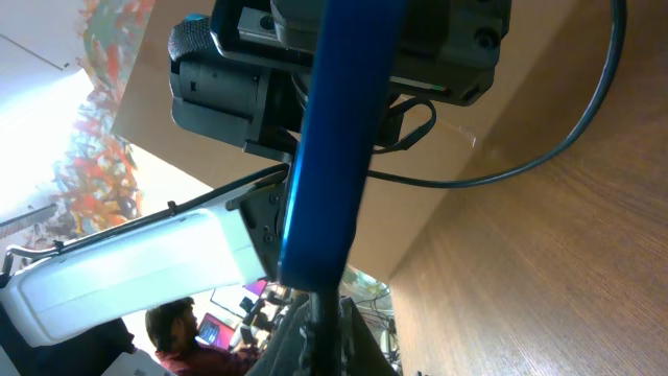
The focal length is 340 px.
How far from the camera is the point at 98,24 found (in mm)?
2440

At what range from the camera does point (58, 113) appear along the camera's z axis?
2.633 meters

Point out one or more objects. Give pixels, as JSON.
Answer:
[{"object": "plug", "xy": [325, 312]}]

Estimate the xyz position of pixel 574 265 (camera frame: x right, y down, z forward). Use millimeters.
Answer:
(261, 84, 360)

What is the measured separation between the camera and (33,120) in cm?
265.1

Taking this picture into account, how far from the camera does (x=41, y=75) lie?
2.551 m

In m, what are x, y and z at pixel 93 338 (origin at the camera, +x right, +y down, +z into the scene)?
(-0.194, 0.123, 0.273)

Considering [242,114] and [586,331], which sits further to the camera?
[586,331]

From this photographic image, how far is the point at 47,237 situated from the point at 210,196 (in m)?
3.663

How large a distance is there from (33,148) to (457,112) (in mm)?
3345

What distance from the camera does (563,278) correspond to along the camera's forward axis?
0.365 meters

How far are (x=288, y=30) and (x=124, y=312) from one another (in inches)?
8.82

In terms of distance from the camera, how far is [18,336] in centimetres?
22.8

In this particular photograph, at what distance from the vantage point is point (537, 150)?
0.531m

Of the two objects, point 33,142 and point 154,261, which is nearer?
point 154,261

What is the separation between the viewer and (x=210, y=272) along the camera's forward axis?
0.216m

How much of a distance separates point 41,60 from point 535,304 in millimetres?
3417

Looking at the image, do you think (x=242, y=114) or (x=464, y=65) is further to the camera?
(x=242, y=114)
